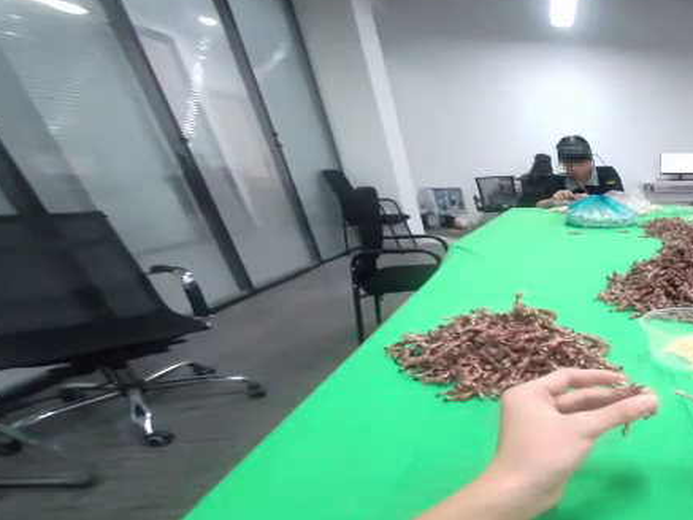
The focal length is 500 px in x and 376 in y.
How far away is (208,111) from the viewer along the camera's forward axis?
24.922ft

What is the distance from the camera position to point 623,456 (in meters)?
0.348

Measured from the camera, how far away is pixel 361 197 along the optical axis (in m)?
2.664

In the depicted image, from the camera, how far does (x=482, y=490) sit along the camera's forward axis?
10.40 inches

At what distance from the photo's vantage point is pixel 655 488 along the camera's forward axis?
0.291 metres

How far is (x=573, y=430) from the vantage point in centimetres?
27.7

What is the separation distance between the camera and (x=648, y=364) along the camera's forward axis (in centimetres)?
51.6

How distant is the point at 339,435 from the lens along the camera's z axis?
0.504 m

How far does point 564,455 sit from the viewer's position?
265mm

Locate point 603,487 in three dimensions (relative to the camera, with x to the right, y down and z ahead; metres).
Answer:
(0.160, 0.218, 0.312)
